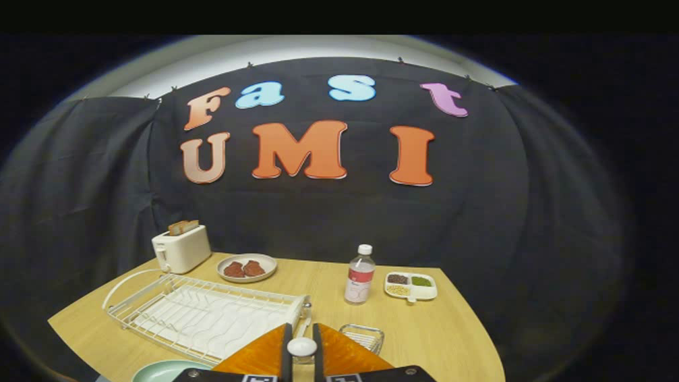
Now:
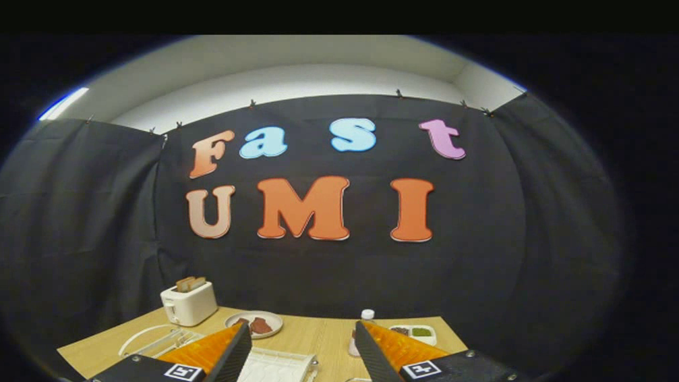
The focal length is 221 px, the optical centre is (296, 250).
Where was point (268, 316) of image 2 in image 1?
[262, 259]
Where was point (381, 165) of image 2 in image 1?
[380, 113]
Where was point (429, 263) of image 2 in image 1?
[428, 210]
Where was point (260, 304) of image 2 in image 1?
[254, 246]
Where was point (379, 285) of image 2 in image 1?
[378, 227]
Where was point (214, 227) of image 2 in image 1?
[208, 172]
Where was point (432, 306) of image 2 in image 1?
[433, 256]
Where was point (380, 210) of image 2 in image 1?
[379, 152]
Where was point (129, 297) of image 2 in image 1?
[124, 251]
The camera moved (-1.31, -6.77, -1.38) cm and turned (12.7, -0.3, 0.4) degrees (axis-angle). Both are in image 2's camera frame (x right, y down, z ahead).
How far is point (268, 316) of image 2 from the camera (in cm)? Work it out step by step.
Match in image 1: (262, 259)
Lens distortion: too large to triangulate
Depth ≈ 77.4 cm
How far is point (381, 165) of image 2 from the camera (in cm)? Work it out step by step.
Match in image 1: (380, 113)
Lens distortion: too large to triangulate
Depth ≈ 71.0 cm
